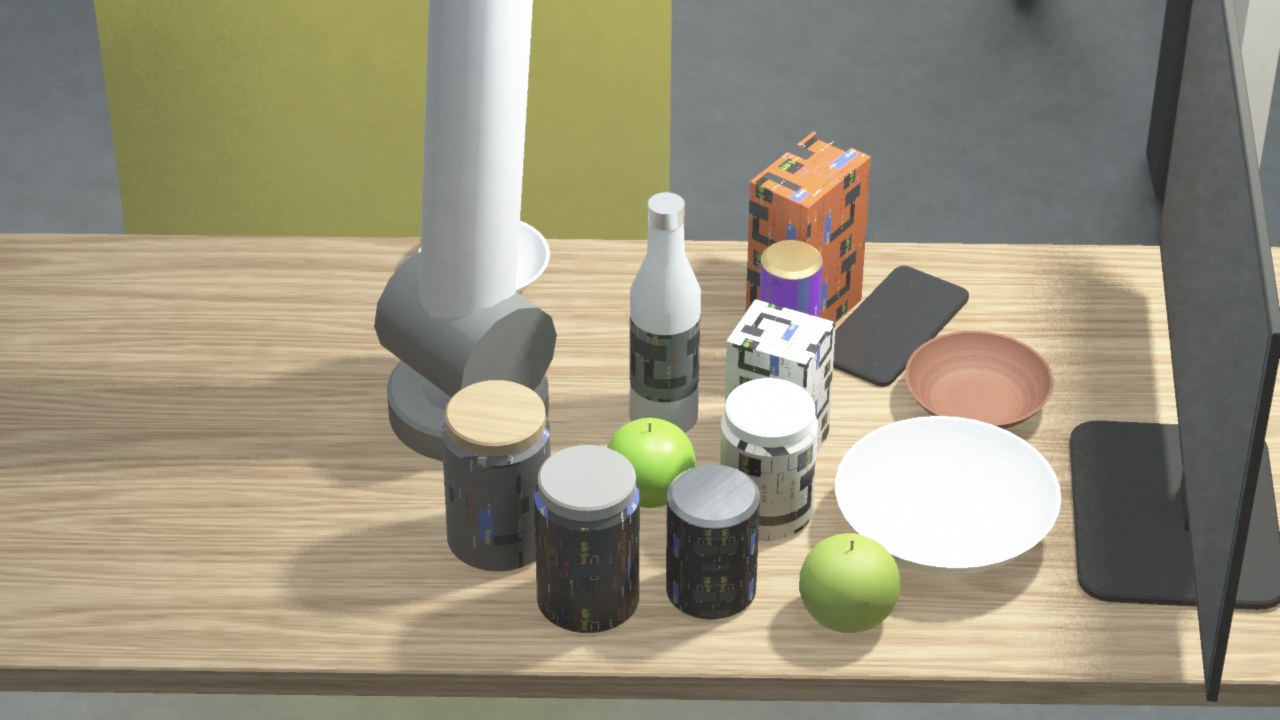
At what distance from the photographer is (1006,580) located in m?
2.46

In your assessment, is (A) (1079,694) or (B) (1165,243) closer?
(A) (1079,694)

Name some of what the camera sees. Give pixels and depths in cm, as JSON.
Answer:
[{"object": "monitor", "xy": [1225, 358], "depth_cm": 223.5}, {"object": "bowl", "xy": [979, 378], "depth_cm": 265.3}]

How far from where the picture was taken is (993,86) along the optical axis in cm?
456.3

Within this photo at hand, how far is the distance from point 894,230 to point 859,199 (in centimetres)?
163.6

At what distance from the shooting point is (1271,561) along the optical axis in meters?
2.46

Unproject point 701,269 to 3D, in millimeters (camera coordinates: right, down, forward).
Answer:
(57, -84, 2779)

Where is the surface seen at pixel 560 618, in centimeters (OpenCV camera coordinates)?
(-6.4, 20.8, 240.2)

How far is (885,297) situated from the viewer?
2.73 m

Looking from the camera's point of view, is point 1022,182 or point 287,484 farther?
point 1022,182

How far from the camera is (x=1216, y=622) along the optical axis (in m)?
2.22

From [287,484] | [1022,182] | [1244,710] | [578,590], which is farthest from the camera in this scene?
[1022,182]

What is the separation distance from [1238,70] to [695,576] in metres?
0.58

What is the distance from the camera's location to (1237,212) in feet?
7.25

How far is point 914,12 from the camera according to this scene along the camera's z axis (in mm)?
4720

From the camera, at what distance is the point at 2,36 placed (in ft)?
15.29

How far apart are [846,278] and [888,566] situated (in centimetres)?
39.7

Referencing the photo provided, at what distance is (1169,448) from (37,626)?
0.96 metres
